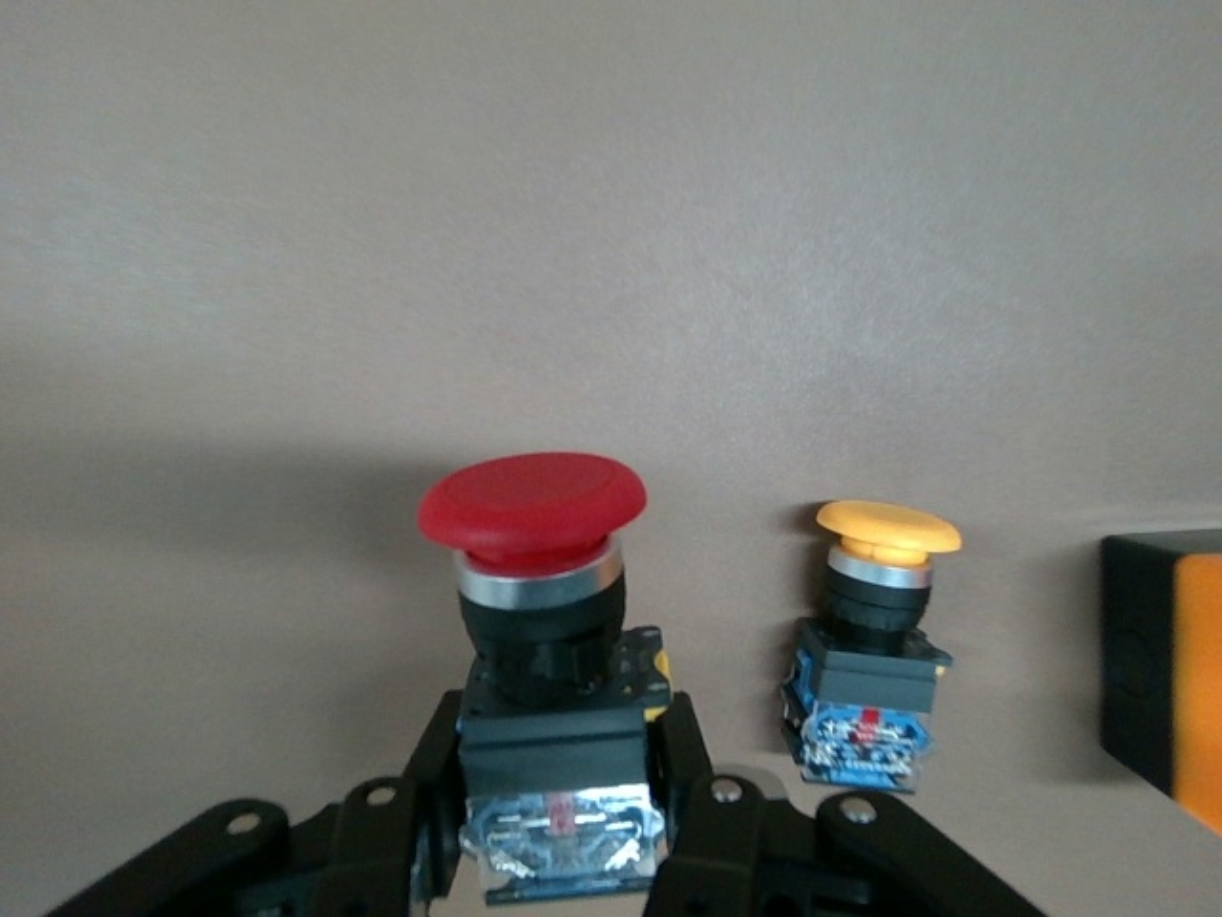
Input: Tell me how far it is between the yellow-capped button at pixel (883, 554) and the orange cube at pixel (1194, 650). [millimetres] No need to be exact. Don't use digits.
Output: Eighty-one millimetres.
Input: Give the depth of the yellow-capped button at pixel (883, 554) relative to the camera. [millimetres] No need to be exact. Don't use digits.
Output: One hundred ninety-three millimetres.
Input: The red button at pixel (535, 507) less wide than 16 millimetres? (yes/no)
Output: No.
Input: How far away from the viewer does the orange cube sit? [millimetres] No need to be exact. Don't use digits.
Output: One hundred eighty-six millimetres.
